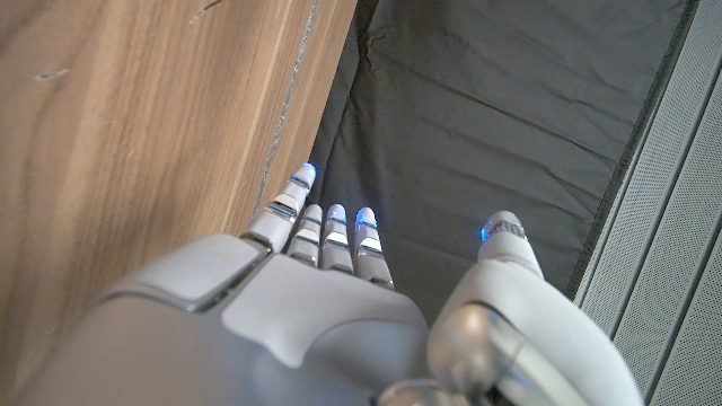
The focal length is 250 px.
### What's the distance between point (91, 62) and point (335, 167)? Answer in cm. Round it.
53

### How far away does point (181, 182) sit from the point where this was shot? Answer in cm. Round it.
21

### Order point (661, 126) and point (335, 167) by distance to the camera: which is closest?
point (335, 167)

